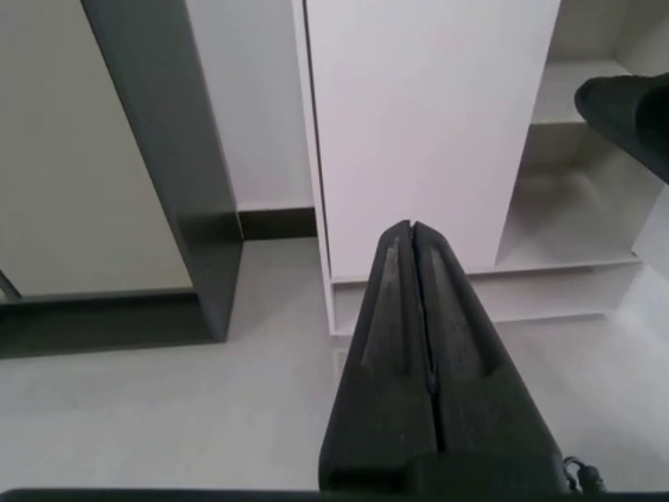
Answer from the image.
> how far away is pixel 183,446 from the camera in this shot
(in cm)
62.5 cm
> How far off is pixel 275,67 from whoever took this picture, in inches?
28.0 in
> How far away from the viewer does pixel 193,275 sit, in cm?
63.5 cm
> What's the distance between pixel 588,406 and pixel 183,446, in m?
0.573 m
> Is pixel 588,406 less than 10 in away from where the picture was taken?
no
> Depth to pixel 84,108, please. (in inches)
18.5 in
